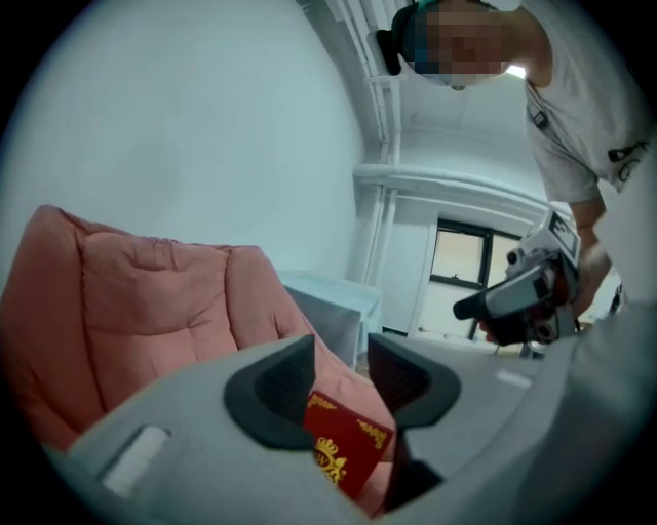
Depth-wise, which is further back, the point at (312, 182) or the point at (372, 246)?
The point at (372, 246).
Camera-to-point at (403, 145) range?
1.92 m from the camera.
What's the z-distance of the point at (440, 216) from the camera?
About 2.09 m.
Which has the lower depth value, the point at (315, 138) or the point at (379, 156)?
The point at (315, 138), by the look of it.
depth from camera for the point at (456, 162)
Close to 1.66 m.
